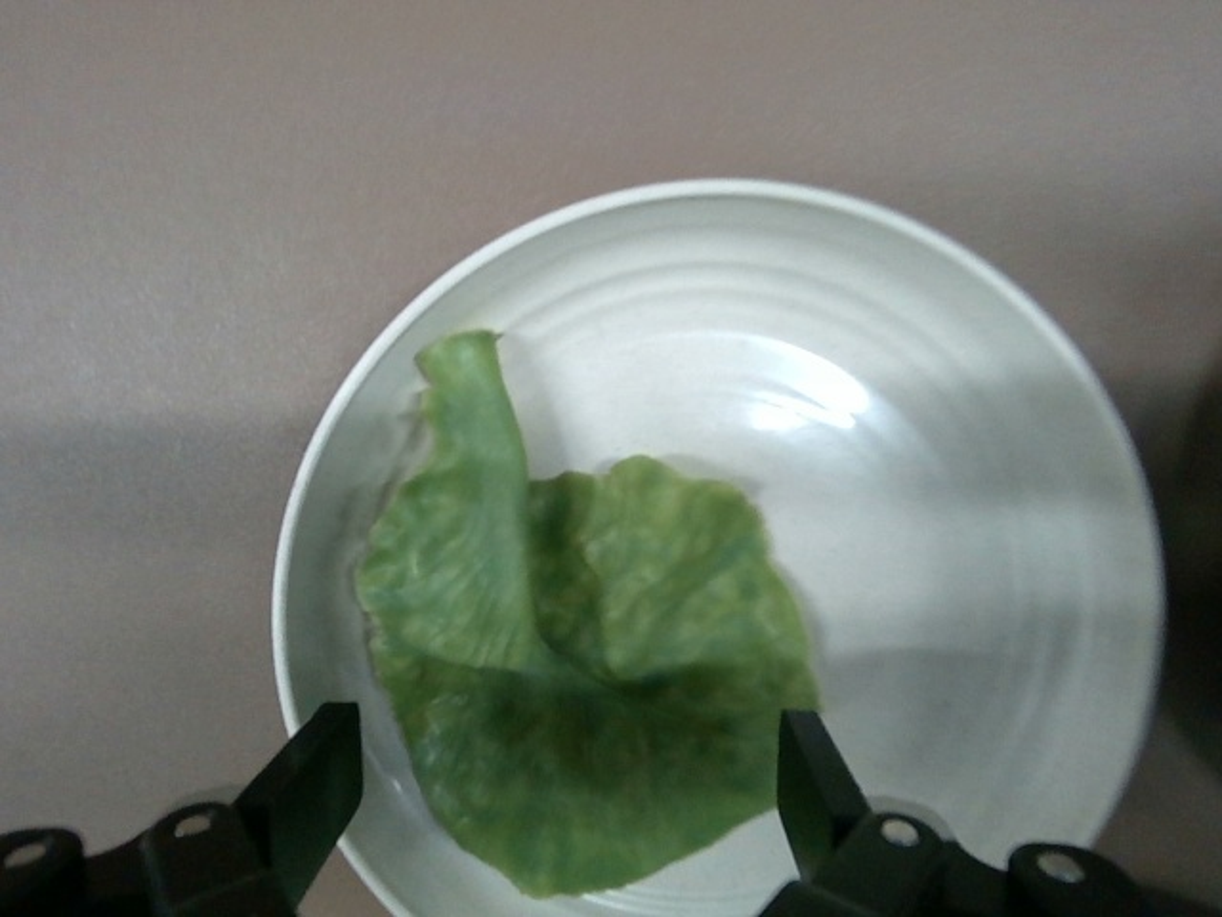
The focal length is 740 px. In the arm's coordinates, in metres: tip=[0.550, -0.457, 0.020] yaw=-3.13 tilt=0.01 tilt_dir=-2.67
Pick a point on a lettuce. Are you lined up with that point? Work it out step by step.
Lettuce: pixel (575, 669)
Going straight down, the gripper lands at: (571, 740)
Gap right in the picture: about 0.001 m
Gap up in the picture: about 0.015 m
Picture right, in the arm's axes = (cos(yaw), sin(yaw)) = (cos(-3.13), sin(-3.13)) = (-1.000, -0.012)
Picture up, in the arm's axes = (-sin(yaw), cos(yaw)) = (0.012, -1.000)
Move = gap right * picture right + gap up * picture up = 0.001 * (-1.000, -0.012) + 0.015 * (0.012, -1.000) = (-0.001, -0.015) m
New position = tip + move = (0.550, -0.457) + (-0.001, -0.015) = (0.549, -0.472) m
Length of the move = sqrt((-0.001)^2 + (-0.015)^2) = 0.015 m
Lined up (within 0.02 m)? 0.015 < 0.02, so yes
